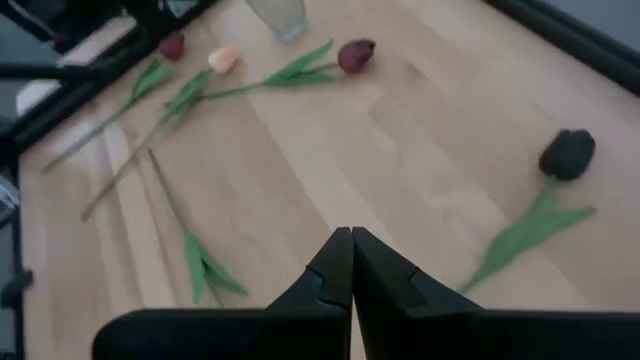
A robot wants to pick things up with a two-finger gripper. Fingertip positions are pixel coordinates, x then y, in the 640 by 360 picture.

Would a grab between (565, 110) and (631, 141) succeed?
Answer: No

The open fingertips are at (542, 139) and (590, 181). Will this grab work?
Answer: Yes

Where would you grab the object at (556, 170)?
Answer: [[534, 143], [597, 178]]

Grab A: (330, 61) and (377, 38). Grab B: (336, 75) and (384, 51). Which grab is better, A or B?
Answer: B

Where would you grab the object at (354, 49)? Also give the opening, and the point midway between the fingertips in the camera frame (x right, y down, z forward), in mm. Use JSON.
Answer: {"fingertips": [[335, 75], [385, 48]], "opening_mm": 69, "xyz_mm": [48, -148, 398]}

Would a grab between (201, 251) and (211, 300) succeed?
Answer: No

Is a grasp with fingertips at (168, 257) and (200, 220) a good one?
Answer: No

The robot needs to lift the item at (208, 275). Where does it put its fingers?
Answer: [[188, 277], [215, 248]]

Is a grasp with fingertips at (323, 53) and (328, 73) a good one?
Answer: Yes

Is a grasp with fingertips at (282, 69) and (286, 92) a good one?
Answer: Yes

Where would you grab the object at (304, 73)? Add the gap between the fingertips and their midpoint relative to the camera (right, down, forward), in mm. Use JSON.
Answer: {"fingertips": [[294, 57], [297, 94]], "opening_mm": 64, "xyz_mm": [-34, -141, 427]}

